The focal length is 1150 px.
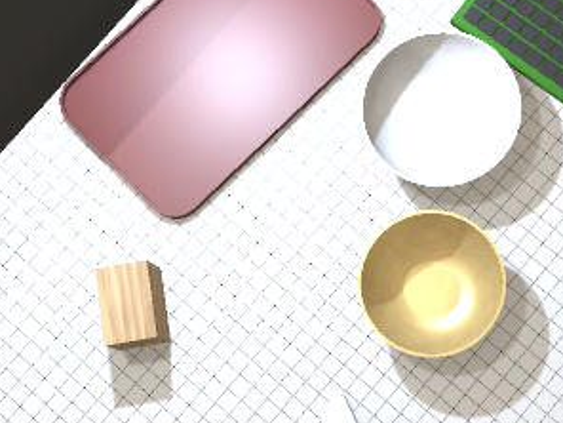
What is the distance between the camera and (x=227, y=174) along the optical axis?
1.18 meters

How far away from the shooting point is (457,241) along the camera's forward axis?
3.668 ft

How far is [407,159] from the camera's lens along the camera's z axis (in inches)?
45.21

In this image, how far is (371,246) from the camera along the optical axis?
43.26 inches

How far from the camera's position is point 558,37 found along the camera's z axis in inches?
45.11

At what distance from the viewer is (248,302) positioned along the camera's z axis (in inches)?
45.55

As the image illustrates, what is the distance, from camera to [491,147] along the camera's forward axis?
1.13 m
